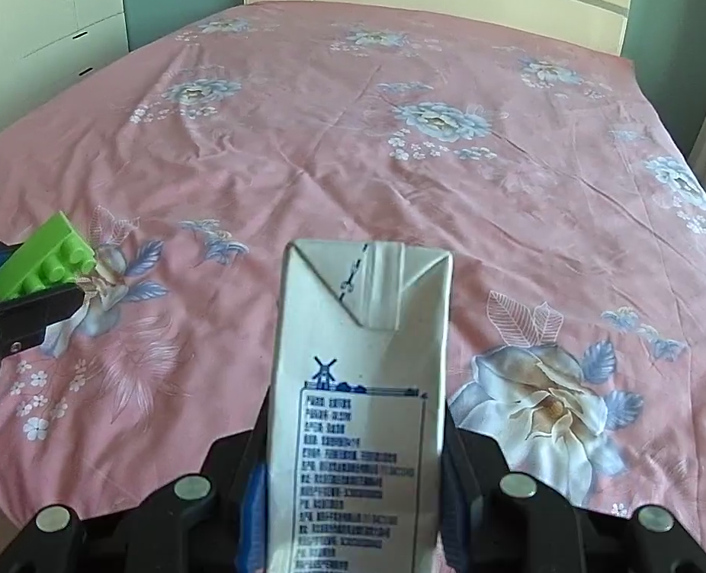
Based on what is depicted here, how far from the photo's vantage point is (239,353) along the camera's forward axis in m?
0.52

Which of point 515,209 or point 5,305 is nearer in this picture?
point 5,305

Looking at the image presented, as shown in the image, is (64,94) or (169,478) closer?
(169,478)

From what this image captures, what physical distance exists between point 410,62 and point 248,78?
19.38 inches

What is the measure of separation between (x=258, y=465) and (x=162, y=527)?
0.086ft

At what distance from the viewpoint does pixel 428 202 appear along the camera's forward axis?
745 millimetres

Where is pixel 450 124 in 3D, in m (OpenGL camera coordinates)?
(0.218, 0.363, -0.991)

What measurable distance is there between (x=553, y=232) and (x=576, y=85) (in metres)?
0.94

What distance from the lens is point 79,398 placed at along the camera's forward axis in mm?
451

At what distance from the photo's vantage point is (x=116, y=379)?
18.39 inches

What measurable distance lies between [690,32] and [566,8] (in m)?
0.65

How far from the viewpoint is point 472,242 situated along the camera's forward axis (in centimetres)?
67.6

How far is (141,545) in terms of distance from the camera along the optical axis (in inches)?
2.45

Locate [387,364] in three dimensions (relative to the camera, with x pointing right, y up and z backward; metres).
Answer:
(0.007, -0.016, -0.098)

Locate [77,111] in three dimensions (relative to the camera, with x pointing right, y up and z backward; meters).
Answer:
(-0.720, 0.457, -1.008)

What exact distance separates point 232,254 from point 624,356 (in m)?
0.54

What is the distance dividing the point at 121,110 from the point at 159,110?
0.11m

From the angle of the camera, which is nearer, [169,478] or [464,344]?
[169,478]

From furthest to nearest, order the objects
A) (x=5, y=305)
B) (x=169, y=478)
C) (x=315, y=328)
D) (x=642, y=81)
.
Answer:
(x=642, y=81) > (x=169, y=478) > (x=5, y=305) > (x=315, y=328)

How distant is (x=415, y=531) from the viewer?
0.286 feet

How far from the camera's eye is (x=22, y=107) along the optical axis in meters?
1.79

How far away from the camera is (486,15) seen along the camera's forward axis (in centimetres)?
178.1

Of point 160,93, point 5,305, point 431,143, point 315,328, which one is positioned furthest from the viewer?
point 160,93
